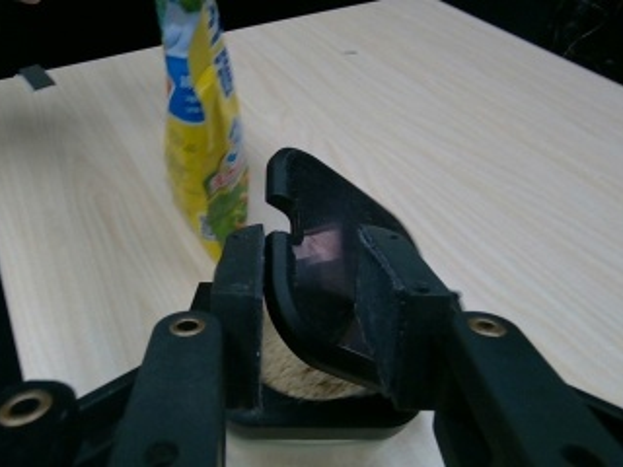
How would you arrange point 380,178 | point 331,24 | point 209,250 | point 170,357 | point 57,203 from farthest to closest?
point 331,24 > point 380,178 > point 57,203 > point 209,250 > point 170,357

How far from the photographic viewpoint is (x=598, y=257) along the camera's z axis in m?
0.305

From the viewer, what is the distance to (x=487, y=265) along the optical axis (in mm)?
288

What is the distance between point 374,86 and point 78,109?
283mm

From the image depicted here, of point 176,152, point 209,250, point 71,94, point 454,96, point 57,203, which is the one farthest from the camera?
point 454,96

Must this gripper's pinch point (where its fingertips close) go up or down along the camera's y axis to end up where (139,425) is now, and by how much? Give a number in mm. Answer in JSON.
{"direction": "down", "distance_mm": 17}

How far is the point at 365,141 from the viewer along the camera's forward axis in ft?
1.210

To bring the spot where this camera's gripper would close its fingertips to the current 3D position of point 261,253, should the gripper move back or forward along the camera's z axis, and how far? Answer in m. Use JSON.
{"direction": "back", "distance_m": 0.022}

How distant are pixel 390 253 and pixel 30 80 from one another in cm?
43.7

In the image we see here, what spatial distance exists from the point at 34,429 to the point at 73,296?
0.214m

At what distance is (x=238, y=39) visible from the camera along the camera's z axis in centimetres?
47.7

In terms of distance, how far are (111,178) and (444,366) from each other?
29.6cm

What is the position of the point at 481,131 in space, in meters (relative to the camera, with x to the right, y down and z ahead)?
(0.153, -0.093, 0.396)

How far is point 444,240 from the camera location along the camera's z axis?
0.300 metres

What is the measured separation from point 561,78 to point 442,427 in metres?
0.514

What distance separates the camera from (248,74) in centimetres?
42.8

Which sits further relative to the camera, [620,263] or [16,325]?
[620,263]

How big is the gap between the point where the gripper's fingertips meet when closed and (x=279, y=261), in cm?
1.3

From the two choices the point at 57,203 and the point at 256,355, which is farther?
the point at 57,203

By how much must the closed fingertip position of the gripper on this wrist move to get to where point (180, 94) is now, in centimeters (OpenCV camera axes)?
(-5.6, -6.7, 6.5)

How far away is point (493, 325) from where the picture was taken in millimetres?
75

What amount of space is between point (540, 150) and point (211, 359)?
0.395 m

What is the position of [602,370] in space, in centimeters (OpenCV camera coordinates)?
(15.9, 7.6, 24.6)

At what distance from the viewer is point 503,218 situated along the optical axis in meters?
0.320

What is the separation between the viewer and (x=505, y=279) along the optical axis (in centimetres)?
28.2

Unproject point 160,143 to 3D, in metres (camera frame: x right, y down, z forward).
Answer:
(-0.125, -0.075, 0.340)

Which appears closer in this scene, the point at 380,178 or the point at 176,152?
the point at 176,152
